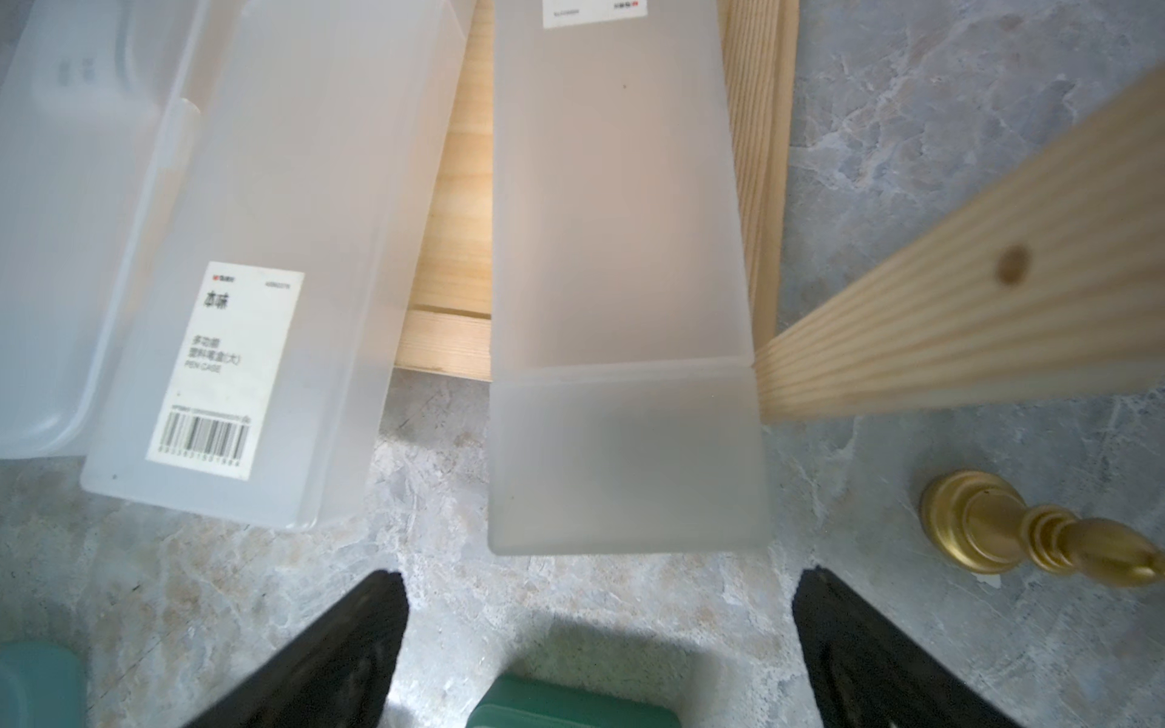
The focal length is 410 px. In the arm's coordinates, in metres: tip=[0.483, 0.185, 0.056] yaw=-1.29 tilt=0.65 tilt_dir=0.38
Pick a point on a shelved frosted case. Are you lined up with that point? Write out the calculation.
Shelved frosted case: pixel (576, 165)
Going straight down, the gripper lands at: (603, 539)
Gap right in the picture ≈ -0.007 m
Gap up in the picture ≈ 0.110 m
Picture right, in the arm's axes = (cos(yaw), sin(yaw)) = (cos(-1.29), sin(-1.29)) = (0.277, -0.961)
Picture up, in the arm's axes = (-sin(yaw), cos(yaw)) = (0.961, 0.277)
Move = gap right * picture right + gap up * picture up = -0.007 * (0.277, -0.961) + 0.110 * (0.961, 0.277) = (0.104, 0.037) m
New position = tip + move = (0.483, 0.185) + (0.104, 0.037) = (0.587, 0.222) m
Distance to move = sqrt(0.104^2 + 0.037^2) = 0.110 m
Lined up (within 0.02 m)? 0.110 >= 0.02, so no
